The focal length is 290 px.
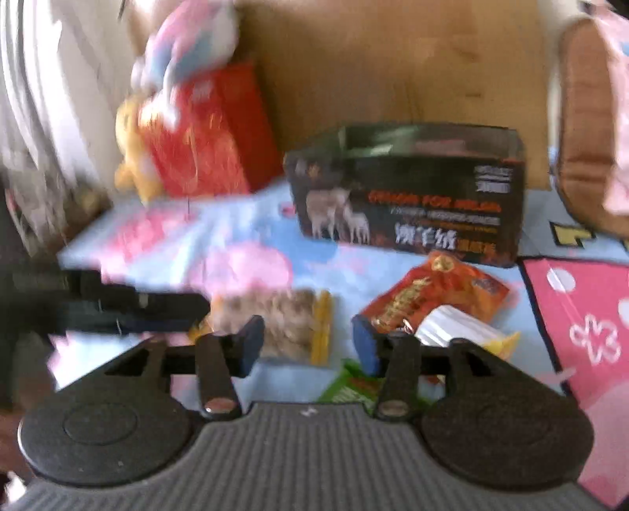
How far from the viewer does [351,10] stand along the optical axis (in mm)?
289

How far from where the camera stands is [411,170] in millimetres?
205

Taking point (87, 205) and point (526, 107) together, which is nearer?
point (526, 107)

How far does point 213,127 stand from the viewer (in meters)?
0.39

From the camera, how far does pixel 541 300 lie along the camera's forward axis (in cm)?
15.4

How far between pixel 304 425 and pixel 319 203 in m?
0.23

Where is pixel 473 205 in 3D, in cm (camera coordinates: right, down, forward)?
(12.4, -3.5, 19.0)

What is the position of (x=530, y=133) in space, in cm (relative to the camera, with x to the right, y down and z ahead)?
(29.7, -15.8, 28.0)

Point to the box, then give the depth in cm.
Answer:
[409,193], 21.6 cm

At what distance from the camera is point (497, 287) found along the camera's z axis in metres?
0.17

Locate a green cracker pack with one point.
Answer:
(350, 389)

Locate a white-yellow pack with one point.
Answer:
(460, 334)

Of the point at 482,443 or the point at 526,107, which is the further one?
the point at 526,107

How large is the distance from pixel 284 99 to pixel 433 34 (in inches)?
10.08

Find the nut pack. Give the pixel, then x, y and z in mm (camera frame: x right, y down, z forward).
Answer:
(283, 326), at (-14, 47, 182)

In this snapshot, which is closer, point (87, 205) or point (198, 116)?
point (198, 116)

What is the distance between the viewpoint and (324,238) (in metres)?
0.28

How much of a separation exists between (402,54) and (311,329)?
35.1cm

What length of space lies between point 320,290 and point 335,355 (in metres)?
0.06

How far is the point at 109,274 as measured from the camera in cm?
33.7

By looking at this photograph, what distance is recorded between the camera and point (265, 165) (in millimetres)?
442
